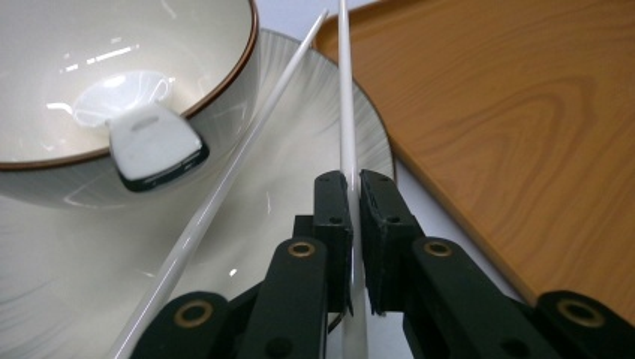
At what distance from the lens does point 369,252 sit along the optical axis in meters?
0.085

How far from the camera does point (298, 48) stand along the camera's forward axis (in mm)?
172

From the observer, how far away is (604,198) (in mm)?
166

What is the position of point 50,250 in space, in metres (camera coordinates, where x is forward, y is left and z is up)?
(0.131, 0.109, -0.029)

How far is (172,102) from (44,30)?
2.13 inches

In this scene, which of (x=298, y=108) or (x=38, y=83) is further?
(x=298, y=108)

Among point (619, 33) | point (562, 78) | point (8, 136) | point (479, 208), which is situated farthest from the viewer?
point (619, 33)

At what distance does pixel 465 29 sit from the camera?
234 mm

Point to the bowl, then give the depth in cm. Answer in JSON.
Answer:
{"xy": [113, 97], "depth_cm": 14.7}

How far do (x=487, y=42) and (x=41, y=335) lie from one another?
0.945 ft

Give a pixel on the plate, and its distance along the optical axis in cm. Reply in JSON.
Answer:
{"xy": [315, 150], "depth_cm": 16.4}

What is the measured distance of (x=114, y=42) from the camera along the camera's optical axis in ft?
0.480

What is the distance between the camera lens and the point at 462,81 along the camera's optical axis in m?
0.204

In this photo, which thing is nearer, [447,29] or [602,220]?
[602,220]

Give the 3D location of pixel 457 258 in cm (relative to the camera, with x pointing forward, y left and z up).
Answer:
(6.6, -2.8, -1.6)

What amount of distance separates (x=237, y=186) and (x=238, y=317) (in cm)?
9.6

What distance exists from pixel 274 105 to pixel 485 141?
0.389ft

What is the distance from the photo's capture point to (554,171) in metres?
0.173

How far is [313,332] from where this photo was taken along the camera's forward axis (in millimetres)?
49
